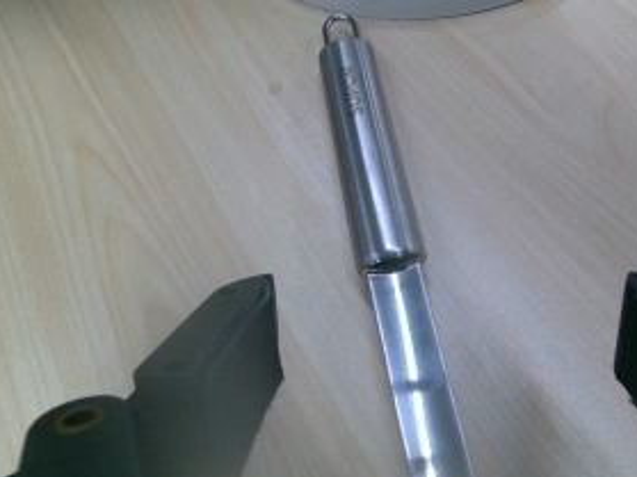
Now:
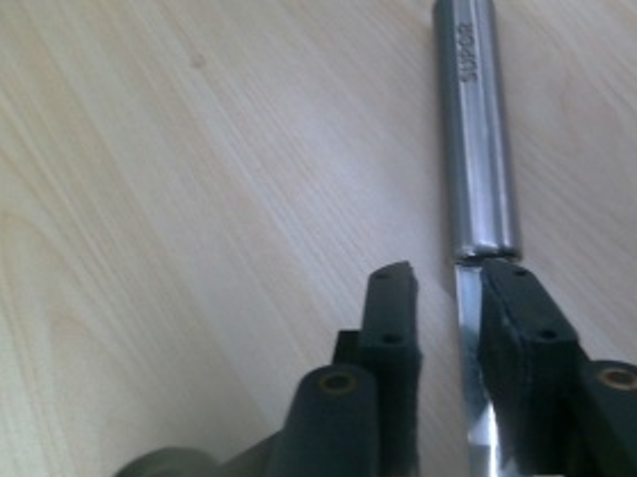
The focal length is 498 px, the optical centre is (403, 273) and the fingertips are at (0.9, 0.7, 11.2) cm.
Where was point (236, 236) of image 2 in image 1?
[308, 239]
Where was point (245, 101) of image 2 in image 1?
[316, 122]
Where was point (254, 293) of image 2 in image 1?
[324, 289]
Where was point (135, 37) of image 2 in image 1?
[220, 68]
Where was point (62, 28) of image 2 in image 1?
[158, 62]
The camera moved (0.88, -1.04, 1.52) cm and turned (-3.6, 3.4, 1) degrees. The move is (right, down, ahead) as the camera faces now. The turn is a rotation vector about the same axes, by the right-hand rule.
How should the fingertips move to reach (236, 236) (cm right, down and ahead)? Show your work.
Match in image 1: (308, 239)
Lens distortion: small
Without the rotation = (308, 239) rotated by (3.6, -3.4, -1) degrees = (275, 209)
Disparity in x = 275 − 236 = 39 px
Pixels from centre = 275 − 403 = -128 px
Depth = (focal length × move right − pixels from centre × move ahead) / disparity = (498 × 0.88 − (-128) × 1.52) / 39 = (438.24 − (-194.56)) / 39 = 632.8 / 39 = 16.2 cm
Right of the camera = (x − centre x) × depth / focal length = (236 − 403) × 16.2 / 498 = -5.4 cm
Down from the camera = (y − centre y) × depth / focal length = (236 − 273) × 16.2 / 498 = -1.2 cm
Offset = (right, down, depth) − fingertips = (-5.4, -1.2, 16.2) − (0.9, 0.7, 11.2) = (-6.3, -1.9, 5.0) cm
Between the fingers? no
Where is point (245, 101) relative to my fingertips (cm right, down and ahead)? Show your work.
Match in image 1: (316, 122)
Lens distortion: small
Without the rotation = (316, 122) rotated by (3.6, -3.4, -1) degrees = (280, 87)
Disparity in x = 280 − 245 = 35 px
Pixels from centre = 280 − 403 = -123 px
Depth = (focal length × move right − pixels from centre × move ahead) / disparity = (498 × 0.88 − (-123) × 1.52) / 35 = (438.24 − (-186.96)) / 35 = 625.2 / 35 = 17.9 cm
Right of the camera = (x − centre x) × depth / focal length = (245 − 403) × 17.9 / 498 = -5.7 cm
Down from the camera = (y − centre y) × depth / focal length = (101 − 273) × 17.9 / 498 = -6.2 cm
Offset = (right, down, depth) − fingertips = (-5.7, -6.2, 17.9) − (0.9, 0.7, 11.2) = (-6.6, -6.9, 6.7) cm
Between the fingers? no
